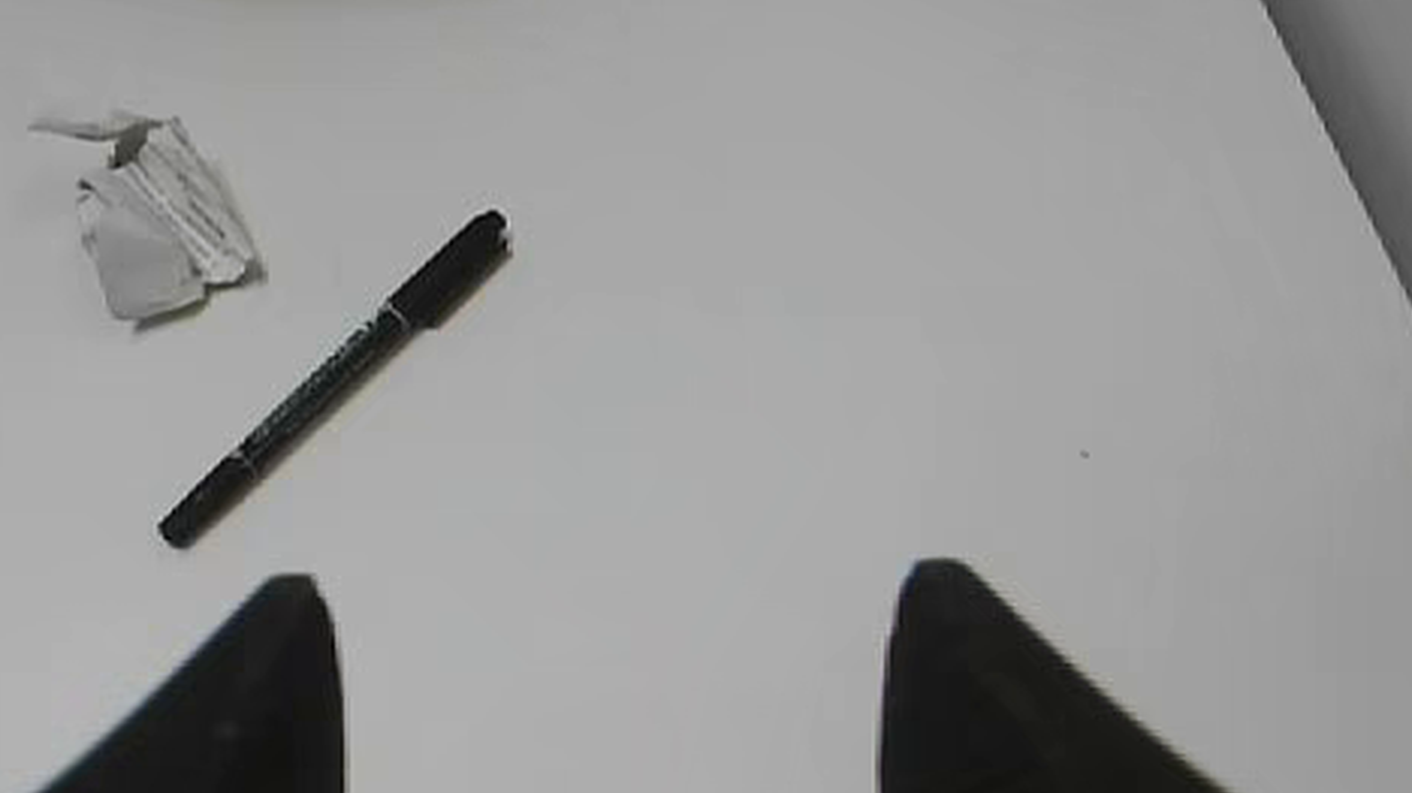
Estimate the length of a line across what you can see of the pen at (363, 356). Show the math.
True span ≈ 13.4 cm
Endpoints: (167, 541), (504, 226)
Apparent span = √((504 - 167)² + (541 - 226)²) = 461 px
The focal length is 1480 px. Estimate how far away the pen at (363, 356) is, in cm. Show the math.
Depth = focal length × true span / apparent span = 1480 × 13.4 / 461 = 43.0 cm
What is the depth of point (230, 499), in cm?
39.2
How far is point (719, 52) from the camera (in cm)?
50.7
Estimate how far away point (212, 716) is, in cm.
9.4
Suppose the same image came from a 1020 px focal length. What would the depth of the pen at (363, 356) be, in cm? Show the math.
Depth = focal length × true span / apparent span = 1020 × 13.4 / 461 = 29.6 cm
